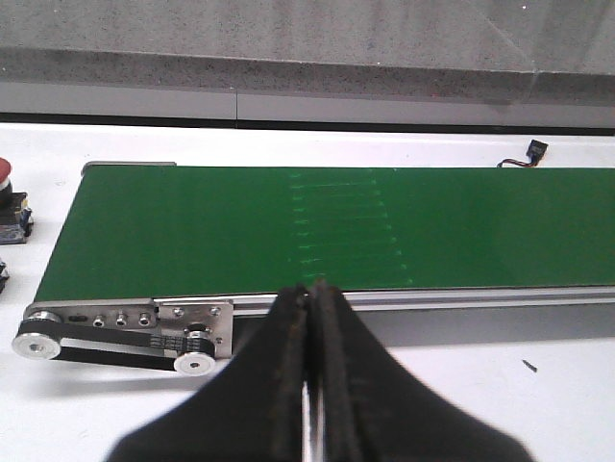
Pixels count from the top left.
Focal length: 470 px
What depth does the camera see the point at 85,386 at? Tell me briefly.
About 33.9 centimeters.

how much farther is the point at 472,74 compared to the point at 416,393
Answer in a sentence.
The point at 472,74 is farther by 51.4 centimeters.

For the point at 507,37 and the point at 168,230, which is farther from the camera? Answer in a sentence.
The point at 507,37 sits farther back.

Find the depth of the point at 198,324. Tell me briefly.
33.1 centimeters.

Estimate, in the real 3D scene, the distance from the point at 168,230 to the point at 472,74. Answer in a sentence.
It comes to 42.2 centimeters.

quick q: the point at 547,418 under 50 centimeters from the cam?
Yes

